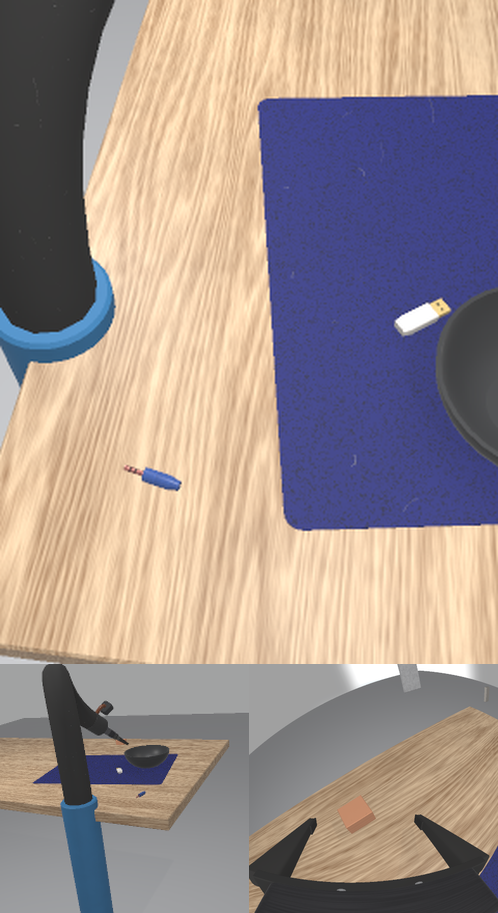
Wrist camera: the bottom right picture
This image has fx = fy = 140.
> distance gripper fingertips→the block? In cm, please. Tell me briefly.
2.3 centimetres away.
